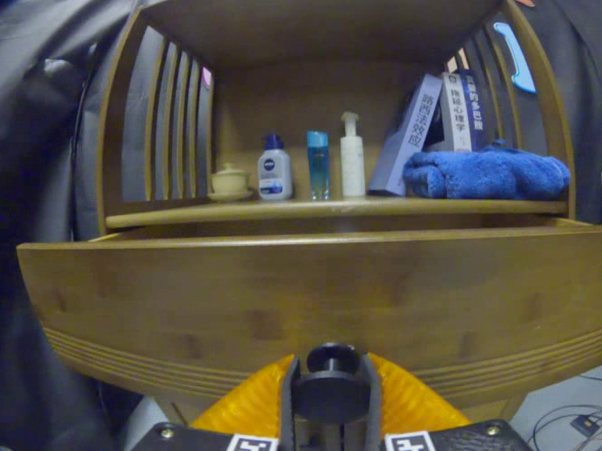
Distance from camera to the drawer knob seen at (x=331, y=380): does it exceed 74 millimetres? Answer yes or no.
yes
How far into the scene is the saucer seen at (x=231, y=195), counting from the camera?
537 millimetres
Compare the depth of the dark cap seen at (x=272, y=141) and pixel (x=452, y=443); which is closer to the camera?
pixel (x=452, y=443)
Camera distance of pixel (x=531, y=255)?
123 millimetres
distance from camera to pixel (x=342, y=49)?
520 millimetres
Could you estimate how far pixel (x=362, y=113) is from the camera?
589 millimetres
Say the depth of pixel (x=270, y=142).
534 millimetres
